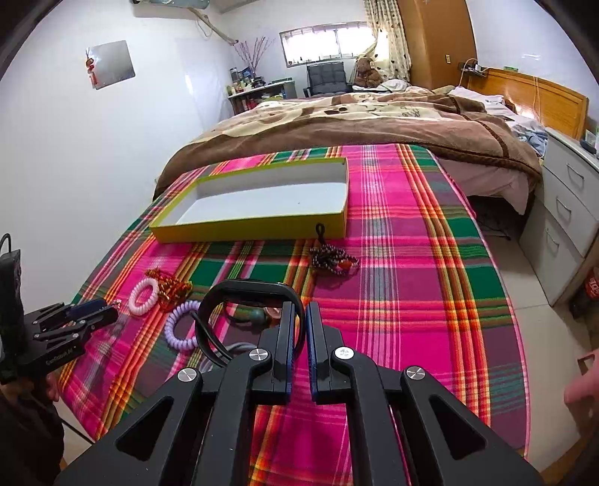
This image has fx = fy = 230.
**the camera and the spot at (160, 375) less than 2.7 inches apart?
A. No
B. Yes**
A

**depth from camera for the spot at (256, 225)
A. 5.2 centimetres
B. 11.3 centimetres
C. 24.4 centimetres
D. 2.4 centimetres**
C

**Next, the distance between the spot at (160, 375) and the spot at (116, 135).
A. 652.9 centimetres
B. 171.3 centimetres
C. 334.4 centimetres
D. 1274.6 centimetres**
B

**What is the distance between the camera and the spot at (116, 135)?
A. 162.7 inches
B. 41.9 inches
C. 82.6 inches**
B

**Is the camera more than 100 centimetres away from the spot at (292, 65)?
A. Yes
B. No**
A

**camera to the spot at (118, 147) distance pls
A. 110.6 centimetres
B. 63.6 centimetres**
A

